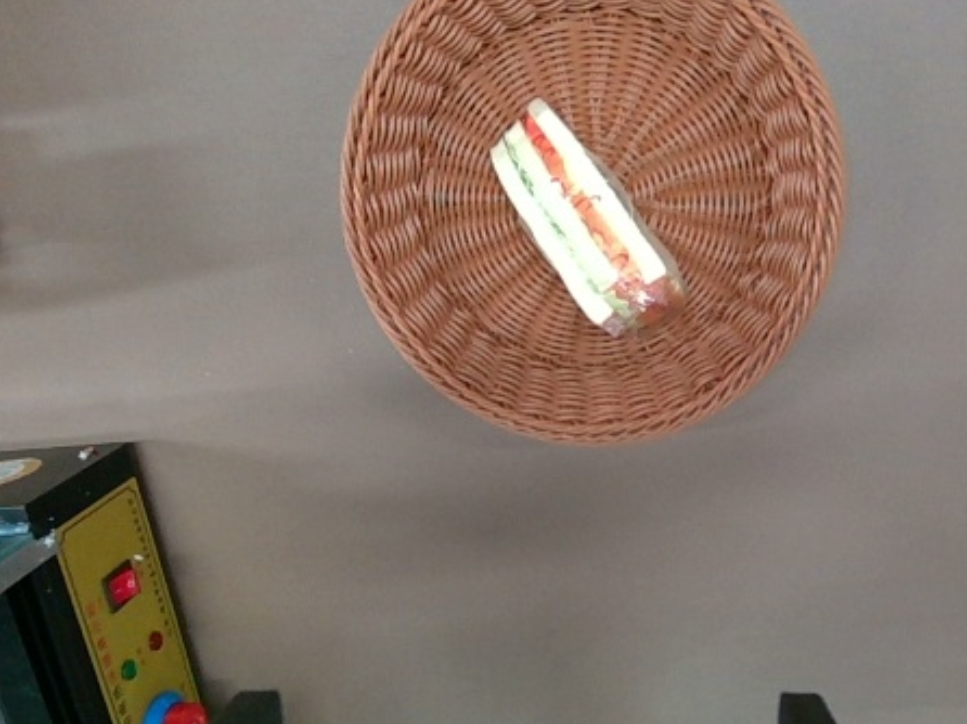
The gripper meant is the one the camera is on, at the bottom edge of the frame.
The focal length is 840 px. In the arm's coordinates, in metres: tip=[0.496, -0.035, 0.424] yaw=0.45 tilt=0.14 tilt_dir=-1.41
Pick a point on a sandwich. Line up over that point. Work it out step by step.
Sandwich: at (584, 220)
Spot straight below the gripper: (601, 331)
Offset right in the image: about -0.006 m
Offset up in the image: about 0.076 m
Image right, in the arm's axes = (cos(yaw), sin(yaw)) = (cos(0.45), sin(0.45)) = (0.900, 0.435)
Image up, in the arm's axes = (-sin(yaw), cos(yaw)) = (-0.435, 0.900)
Move = offset right * image right + offset up * image up = -0.006 * (0.900, 0.435) + 0.076 * (-0.435, 0.900) = (-0.038, 0.066) m
Goal = tip + move = (0.496, -0.035) + (-0.038, 0.066) = (0.458, 0.031) m
Distance to move = sqrt((-0.038)^2 + 0.066^2) = 0.076 m
Lined up before the move (within 0.02 m)? 0.076 >= 0.02, so no
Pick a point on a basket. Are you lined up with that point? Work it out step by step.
Basket: at (423, 317)
Spot straight below the gripper: (601, 331)
Offset right in the image: about -0.111 m
Offset up in the image: about 0.014 m
Image right, in the arm's axes = (cos(yaw), sin(yaw)) = (cos(0.45), sin(0.45)) = (0.900, 0.435)
Image up, in the arm's axes = (-sin(yaw), cos(yaw)) = (-0.435, 0.900)
Move = offset right * image right + offset up * image up = -0.111 * (0.900, 0.435) + 0.014 * (-0.435, 0.900) = (-0.106, -0.036) m
Goal = tip + move = (0.496, -0.035) + (-0.106, -0.036) = (0.390, -0.071) m
Distance to move = sqrt((-0.106)^2 + (-0.036)^2) = 0.112 m
Lined up (within 0.02 m)? 0.112 >= 0.02, so no
